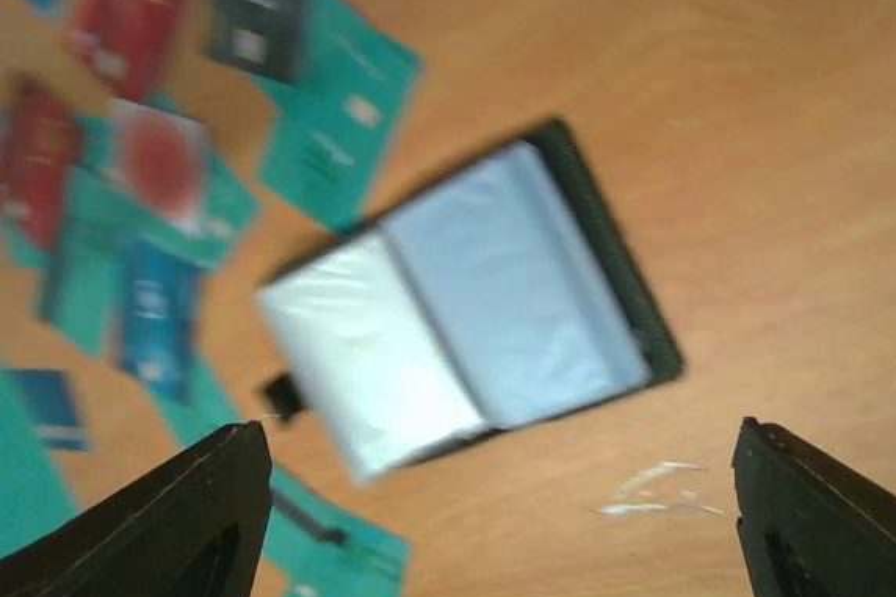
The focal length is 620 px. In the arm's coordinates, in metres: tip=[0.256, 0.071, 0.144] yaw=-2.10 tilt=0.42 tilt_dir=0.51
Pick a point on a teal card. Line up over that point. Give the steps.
Teal card: at (336, 124)
Spot straight below the gripper: (641, 247)
Gap right in the image ≈ -0.123 m
Gap up in the image ≈ 0.040 m
Image right, in the arm's axes = (cos(yaw), sin(yaw)) = (cos(-2.10), sin(-2.10)) = (-0.505, -0.863)
Image up, in the arm's axes = (-sin(yaw), cos(yaw)) = (0.863, -0.505)
Move = gap right × image right + gap up × image up = -0.123 × (-0.505, -0.863) + 0.040 × (0.863, -0.505) = (0.097, 0.086) m
Target = tip + move = (0.256, 0.071) + (0.097, 0.086) = (0.353, 0.157) m
Length of the move = √(0.097² + 0.086²) = 0.130 m
Already lined up (within 0.02 m)? 0.130 ≥ 0.02, so no
